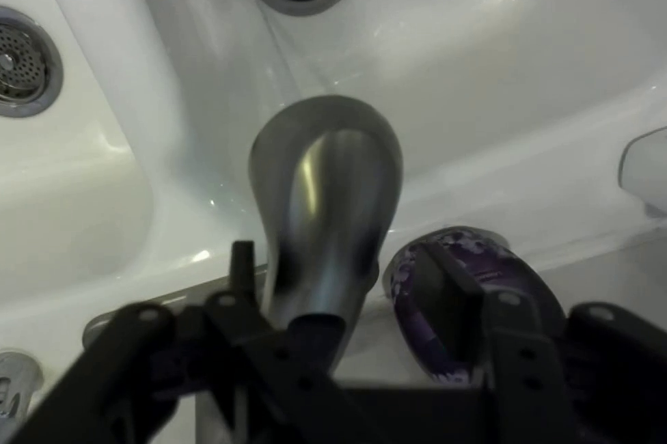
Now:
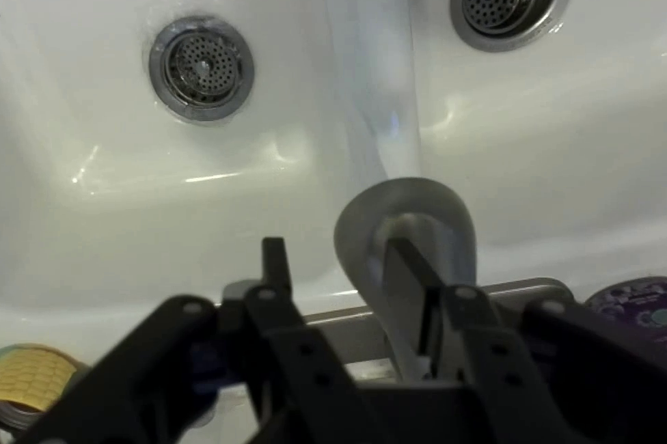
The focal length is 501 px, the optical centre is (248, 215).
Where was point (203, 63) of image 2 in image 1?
[7, 56]
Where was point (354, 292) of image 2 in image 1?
[162, 280]
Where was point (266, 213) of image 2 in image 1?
[95, 207]
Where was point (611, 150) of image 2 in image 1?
[422, 105]
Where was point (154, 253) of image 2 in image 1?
out of view
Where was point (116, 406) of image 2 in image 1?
on the gripper
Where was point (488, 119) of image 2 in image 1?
[314, 86]
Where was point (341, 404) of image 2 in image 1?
on the gripper
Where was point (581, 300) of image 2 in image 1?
[388, 260]
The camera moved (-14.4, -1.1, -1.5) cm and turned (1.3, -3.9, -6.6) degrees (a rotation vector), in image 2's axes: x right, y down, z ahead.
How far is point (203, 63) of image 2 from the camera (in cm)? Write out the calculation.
Match in image 1: (7, 56)
Lens distortion: small
Without the rotation = (7, 56) rotated by (-1.3, 3.9, 6.6) degrees = (67, 49)
Shift in x = 67 - 203 = -136 px
Pixels from centre = 67 - 248 = -181 px
Depth = (focal length × move right - pixels from centre × move ahead) / shift = (501 × (-14.4) - (-181) × (-1.5)) / (-136) = (-7214.4 - 271.5) / (-136) = -7485.9 / (-136) = 55.0 cm
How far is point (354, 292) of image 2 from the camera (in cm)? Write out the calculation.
Match in image 1: (162, 280)
Lens distortion: small
Without the rotation = (162, 280) rotated by (-1.3, 3.9, 6.6) degrees = (189, 283)
Shift in x = 189 - 354 = -165 px
Pixels from centre = 189 - 248 = -59 px
Depth = (focal length × move right - pixels from centre × move ahead) / shift = (501 × (-14.4) - (-59) × (-1.5)) / (-165) = (-7214.4 - 88.5) / (-165) = -7302.9 / (-165) = 44.3 cm
